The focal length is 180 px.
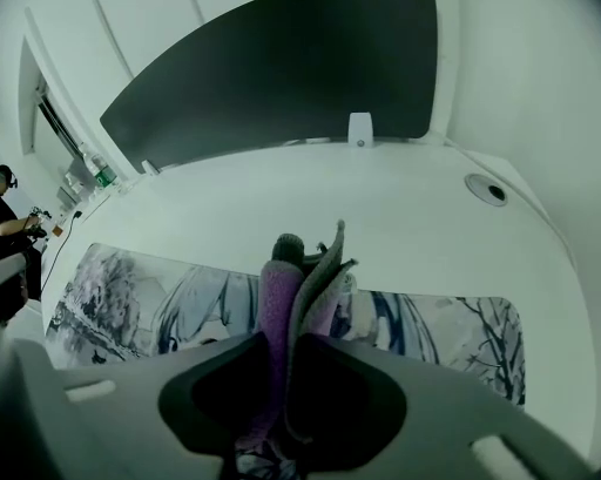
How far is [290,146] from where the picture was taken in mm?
330

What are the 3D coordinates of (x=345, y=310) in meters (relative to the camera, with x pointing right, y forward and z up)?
(0.036, 0.132, -0.055)

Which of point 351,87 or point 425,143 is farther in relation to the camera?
point 425,143

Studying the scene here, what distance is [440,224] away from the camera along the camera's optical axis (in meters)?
0.164

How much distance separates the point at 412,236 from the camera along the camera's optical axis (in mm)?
161

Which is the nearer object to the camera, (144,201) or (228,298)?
(228,298)

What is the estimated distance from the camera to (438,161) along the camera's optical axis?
0.757 feet

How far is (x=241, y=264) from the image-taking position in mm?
176

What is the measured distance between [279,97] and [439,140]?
284 mm

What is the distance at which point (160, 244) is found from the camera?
0.736ft

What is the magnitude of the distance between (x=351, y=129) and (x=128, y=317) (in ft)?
1.390

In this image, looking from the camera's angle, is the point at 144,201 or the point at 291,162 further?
the point at 144,201

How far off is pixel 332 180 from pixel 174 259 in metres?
0.238

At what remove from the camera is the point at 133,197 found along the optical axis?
39.0cm

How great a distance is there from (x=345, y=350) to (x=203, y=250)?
192 mm

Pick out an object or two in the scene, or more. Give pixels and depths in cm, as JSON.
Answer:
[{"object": "folded purple-and-grey cloth", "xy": [290, 286], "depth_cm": 10.0}]

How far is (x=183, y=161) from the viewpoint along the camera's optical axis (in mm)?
403

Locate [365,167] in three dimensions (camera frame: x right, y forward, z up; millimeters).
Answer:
(96, 244, 106)
